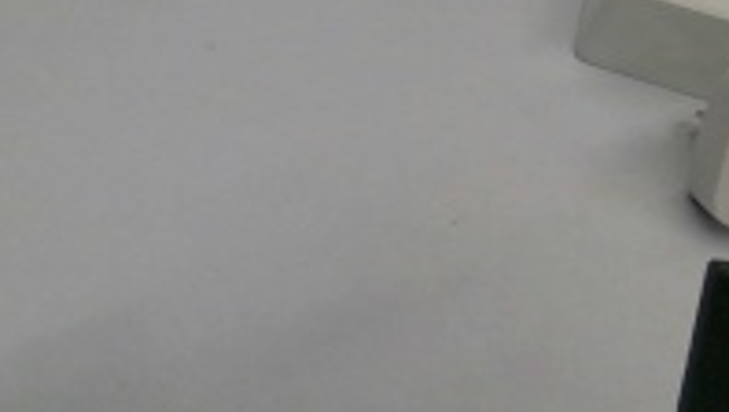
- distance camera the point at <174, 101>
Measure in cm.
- Looks like 19.7 cm.
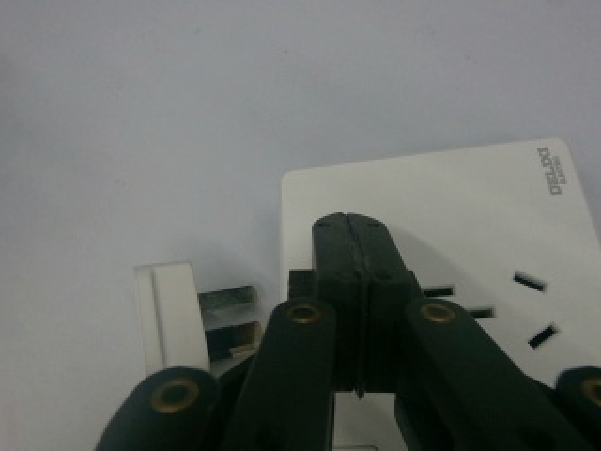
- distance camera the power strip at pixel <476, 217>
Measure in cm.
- Looks like 11.1 cm.
